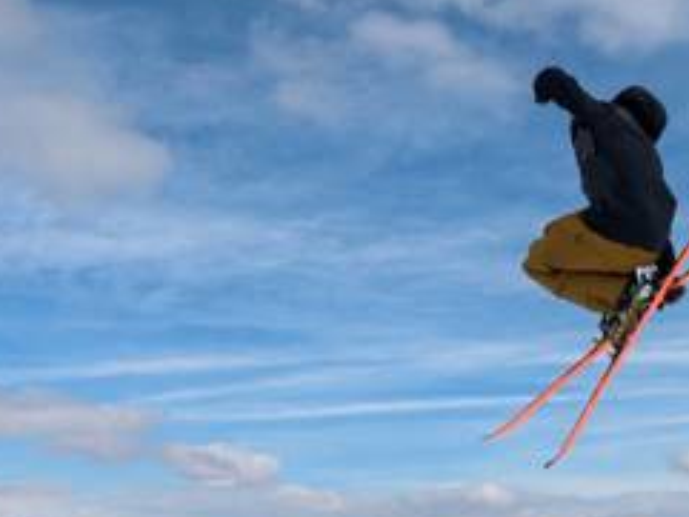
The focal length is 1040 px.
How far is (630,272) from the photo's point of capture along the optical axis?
816 cm

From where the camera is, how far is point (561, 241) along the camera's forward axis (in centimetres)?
767

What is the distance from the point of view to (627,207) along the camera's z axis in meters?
7.19

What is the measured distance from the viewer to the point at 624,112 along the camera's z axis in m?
7.30

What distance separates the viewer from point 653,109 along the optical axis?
289 inches

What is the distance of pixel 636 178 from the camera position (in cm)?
710
